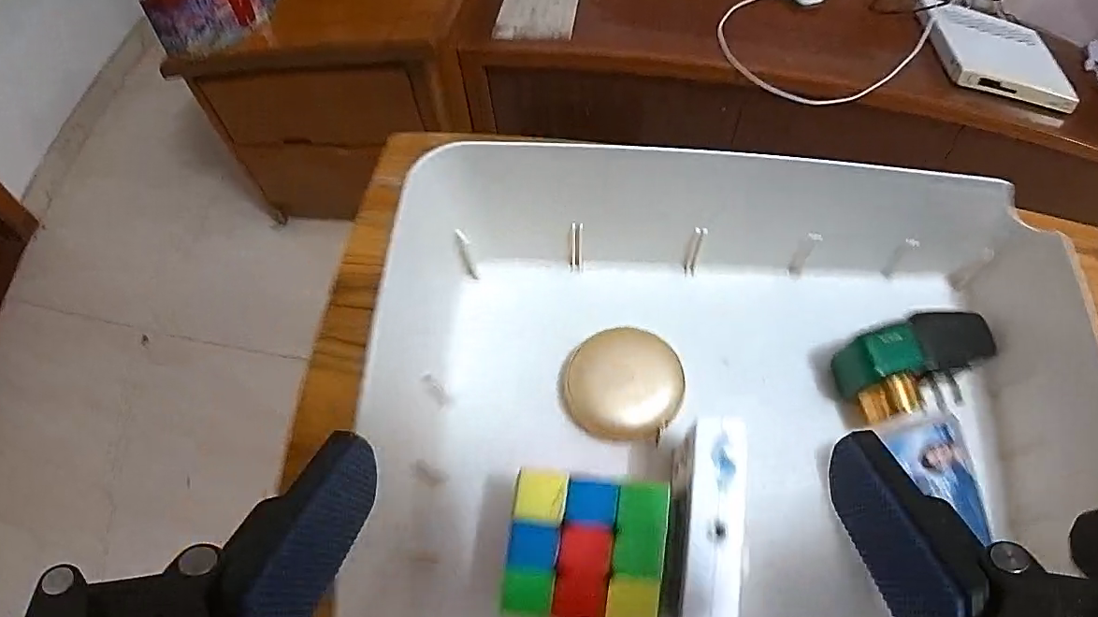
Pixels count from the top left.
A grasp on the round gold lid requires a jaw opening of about 0.057 m.
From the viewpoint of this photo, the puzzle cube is 0.182 m away.
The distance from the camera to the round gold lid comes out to 0.254 m.
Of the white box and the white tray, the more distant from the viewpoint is the white tray.
